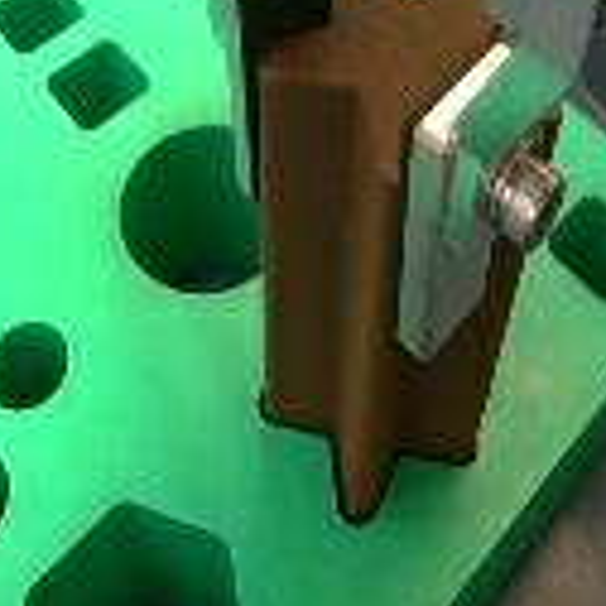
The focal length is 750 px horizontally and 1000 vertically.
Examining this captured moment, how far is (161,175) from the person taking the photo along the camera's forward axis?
0.832 ft

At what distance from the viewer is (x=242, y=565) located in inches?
7.04

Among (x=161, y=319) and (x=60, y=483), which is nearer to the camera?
(x=60, y=483)

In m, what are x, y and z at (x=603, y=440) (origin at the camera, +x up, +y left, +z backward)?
(-0.033, -0.097, -0.238)

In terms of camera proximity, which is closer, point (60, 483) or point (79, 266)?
point (60, 483)

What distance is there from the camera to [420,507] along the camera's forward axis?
0.186 meters

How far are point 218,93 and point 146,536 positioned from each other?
4.63 inches

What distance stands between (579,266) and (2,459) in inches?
7.39

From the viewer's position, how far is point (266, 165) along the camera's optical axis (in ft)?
0.484

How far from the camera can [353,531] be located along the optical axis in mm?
183

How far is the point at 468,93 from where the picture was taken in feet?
0.380

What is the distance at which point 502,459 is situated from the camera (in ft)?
0.635

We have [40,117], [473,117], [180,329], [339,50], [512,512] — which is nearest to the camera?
[473,117]

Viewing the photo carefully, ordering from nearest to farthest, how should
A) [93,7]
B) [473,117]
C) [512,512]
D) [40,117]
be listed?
[473,117] < [512,512] < [40,117] < [93,7]

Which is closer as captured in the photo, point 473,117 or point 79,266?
point 473,117

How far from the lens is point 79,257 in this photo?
0.224 m

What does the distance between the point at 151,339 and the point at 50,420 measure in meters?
0.032

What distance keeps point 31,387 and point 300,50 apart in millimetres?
127

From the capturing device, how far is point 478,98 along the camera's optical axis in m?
0.115

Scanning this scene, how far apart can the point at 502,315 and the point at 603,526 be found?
0.363 feet

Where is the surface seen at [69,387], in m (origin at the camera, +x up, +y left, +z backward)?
(-0.017, 0.063, -0.202)

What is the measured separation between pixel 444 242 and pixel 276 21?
0.149 feet

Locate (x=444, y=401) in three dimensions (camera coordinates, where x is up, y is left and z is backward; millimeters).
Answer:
(-18, -33, -176)
